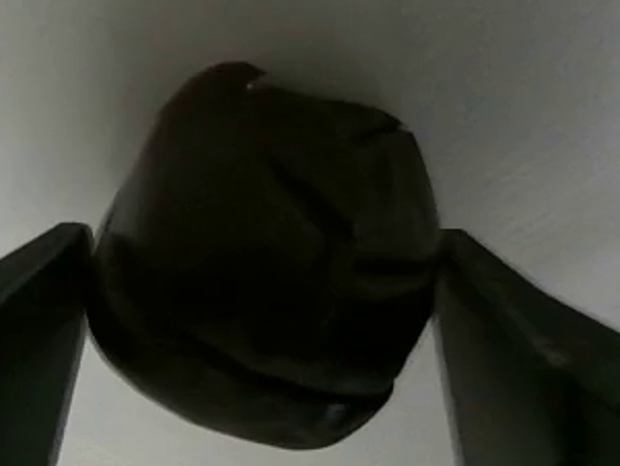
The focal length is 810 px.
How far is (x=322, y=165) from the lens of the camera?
0.387ft

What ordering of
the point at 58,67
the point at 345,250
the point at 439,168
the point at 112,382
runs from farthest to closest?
1. the point at 112,382
2. the point at 439,168
3. the point at 58,67
4. the point at 345,250

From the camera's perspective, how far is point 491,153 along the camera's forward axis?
0.515ft

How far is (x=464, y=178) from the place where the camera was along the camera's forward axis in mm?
162

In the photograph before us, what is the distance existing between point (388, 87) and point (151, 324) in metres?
0.059

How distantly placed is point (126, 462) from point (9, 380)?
16.3 centimetres

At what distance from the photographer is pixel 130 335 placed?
0.403 ft

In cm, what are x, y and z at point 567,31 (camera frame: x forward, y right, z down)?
(13.4, 4.3, -3.4)

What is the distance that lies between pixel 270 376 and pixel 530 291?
0.038m

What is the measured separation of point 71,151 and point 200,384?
58mm

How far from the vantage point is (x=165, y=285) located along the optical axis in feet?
0.389

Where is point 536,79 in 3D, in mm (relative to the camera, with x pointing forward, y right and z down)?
(143, 40, -27)

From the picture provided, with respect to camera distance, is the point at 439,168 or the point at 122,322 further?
the point at 439,168

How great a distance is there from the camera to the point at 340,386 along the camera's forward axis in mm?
121

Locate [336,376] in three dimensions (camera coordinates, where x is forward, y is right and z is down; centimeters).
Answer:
(12.0, 0.4, 2.0)

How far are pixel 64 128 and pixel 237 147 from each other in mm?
47

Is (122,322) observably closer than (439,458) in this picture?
Yes

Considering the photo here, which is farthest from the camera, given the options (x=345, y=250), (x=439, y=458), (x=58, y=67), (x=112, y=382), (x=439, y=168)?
(x=439, y=458)

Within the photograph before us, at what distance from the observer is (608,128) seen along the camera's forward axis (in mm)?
153

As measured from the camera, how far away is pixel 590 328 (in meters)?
0.099

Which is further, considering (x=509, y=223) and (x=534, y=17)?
(x=509, y=223)

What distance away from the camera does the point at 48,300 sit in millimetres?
125

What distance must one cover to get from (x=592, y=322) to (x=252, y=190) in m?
0.048
